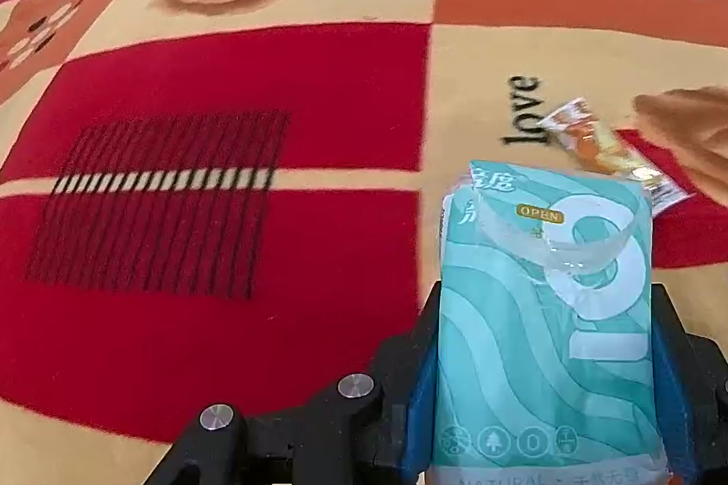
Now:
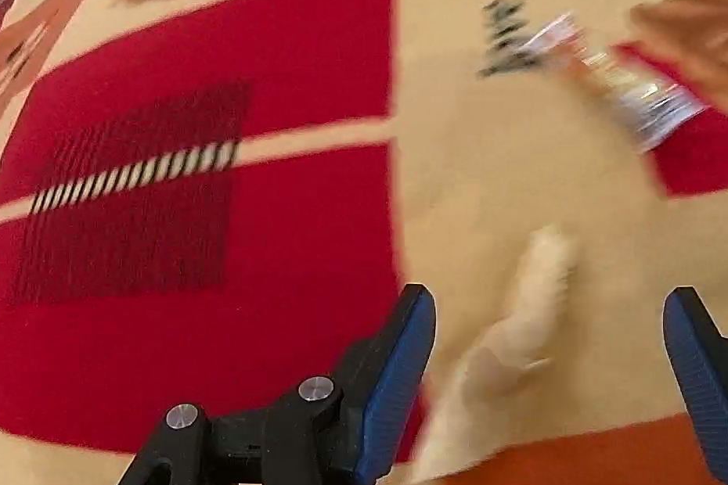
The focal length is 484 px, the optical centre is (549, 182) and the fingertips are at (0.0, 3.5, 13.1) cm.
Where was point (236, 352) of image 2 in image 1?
[262, 360]
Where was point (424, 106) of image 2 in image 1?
[449, 164]
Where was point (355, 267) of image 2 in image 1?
[380, 299]
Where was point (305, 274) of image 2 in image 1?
[334, 299]
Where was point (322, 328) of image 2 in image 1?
[347, 348]
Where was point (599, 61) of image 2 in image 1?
[604, 144]
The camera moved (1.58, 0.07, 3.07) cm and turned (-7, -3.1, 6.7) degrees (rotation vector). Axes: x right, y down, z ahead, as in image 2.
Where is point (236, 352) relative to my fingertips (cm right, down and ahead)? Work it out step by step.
In image 1: (262, 360)
Lens distortion: too large to triangulate
Depth ≈ 14.1 cm
Right of the camera ≈ -11.4 cm
Down from the camera ≈ 6.2 cm
From the fingertips = (right, down, depth) - fingertips = (-11.4, 6.2, 14.1) - (0.0, 3.5, 13.1) = (-11.4, 2.7, 1.0) cm
Between the fingers? no
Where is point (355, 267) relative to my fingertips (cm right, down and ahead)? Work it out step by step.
In image 1: (380, 299)
Lens distortion: large, but it mostly cancels out here
Corrected for the turn = (380, 299) rotated by (7, 3.1, -6.7) degrees = (423, 253)
Disparity in x = 423 - 355 = 68 px
Pixels from centre = 423 - 549 = -126 px
Depth = (focal length * move right - pixels from centre * move ahead) / disparity = (484 * 1.58 - (-126) * 3.07) / 68 = (764.72 - (-386.82)) / 68 = 1151.54 / 68 = 16.9 cm
Right of the camera ≈ -7.2 cm
Down from the camera ≈ 3.2 cm
From the fingertips = (right, down, depth) - fingertips = (-7.2, 3.2, 16.9) - (0.0, 3.5, 13.1) = (-7.2, -0.3, 3.8) cm
Between the fingers? no
